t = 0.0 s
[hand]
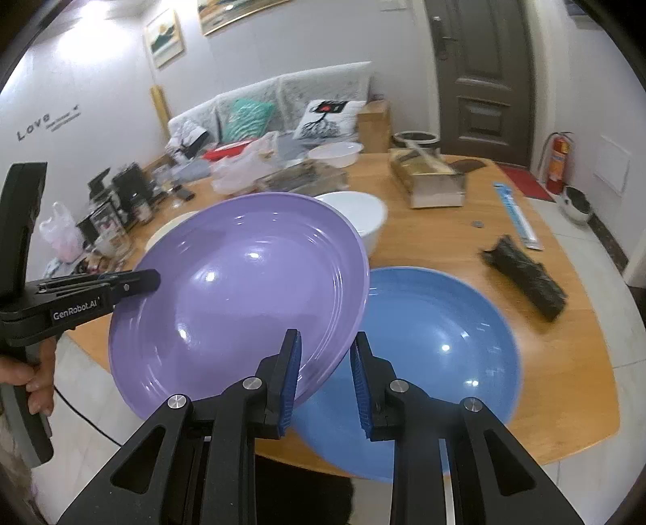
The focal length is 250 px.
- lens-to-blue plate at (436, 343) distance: 20.6 cm
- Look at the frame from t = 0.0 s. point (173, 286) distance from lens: 18.6 cm
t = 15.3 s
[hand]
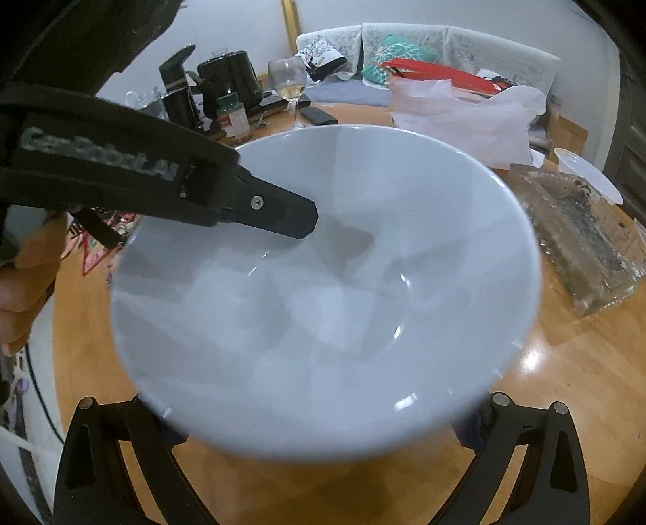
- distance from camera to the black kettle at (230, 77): 36.1 cm
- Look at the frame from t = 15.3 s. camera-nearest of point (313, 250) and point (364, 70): point (313, 250)
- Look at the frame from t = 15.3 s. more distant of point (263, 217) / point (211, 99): point (211, 99)
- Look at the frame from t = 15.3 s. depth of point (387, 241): 11.8 cm
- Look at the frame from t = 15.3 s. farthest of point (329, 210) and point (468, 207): point (329, 210)
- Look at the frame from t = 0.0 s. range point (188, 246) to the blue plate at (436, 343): 24.4 cm
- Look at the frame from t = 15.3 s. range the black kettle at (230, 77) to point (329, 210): 48.0 cm
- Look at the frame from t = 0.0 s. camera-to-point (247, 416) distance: 6.5 cm
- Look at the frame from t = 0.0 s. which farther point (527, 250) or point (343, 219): point (527, 250)
